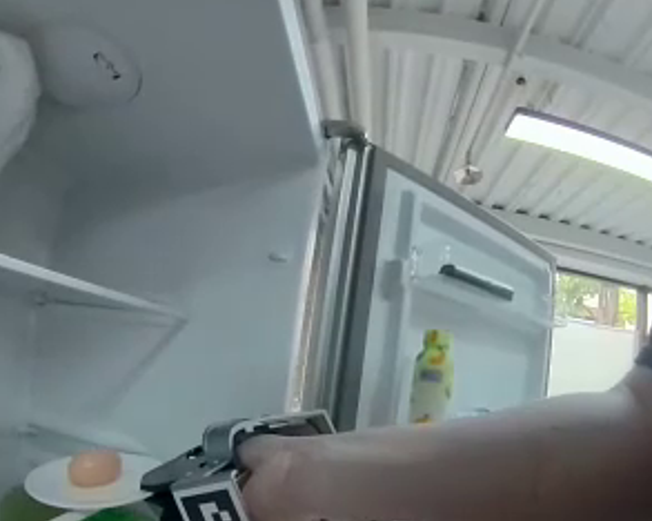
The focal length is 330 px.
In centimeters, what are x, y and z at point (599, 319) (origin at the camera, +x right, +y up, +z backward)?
(287.7, -45.9, -284.0)

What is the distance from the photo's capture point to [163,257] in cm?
45.5

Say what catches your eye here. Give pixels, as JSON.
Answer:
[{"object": "plate", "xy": [45, 488]}]

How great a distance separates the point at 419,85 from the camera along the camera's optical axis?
7.033ft

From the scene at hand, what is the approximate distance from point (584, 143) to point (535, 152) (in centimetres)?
86.9

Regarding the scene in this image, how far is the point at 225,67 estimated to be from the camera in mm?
317

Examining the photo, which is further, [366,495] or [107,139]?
[107,139]

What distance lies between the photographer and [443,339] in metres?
0.370

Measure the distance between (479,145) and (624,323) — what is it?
8.245ft

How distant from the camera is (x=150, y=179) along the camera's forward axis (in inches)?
19.37

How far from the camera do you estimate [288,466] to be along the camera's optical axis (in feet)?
0.610

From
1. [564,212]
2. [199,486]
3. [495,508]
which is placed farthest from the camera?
[564,212]

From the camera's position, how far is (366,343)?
38.7cm

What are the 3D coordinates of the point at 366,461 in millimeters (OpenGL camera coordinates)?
(21, -118, -173)

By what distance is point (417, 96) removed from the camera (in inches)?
88.16

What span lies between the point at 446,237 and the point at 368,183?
0.458 ft

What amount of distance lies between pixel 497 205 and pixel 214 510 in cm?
363.2

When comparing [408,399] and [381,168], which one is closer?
[408,399]
